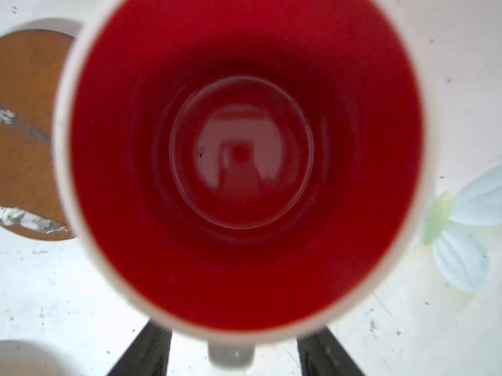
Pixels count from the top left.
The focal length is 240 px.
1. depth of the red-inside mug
13.1 cm
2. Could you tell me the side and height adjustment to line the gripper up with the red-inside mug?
0.7 cm right / 5.1 cm up
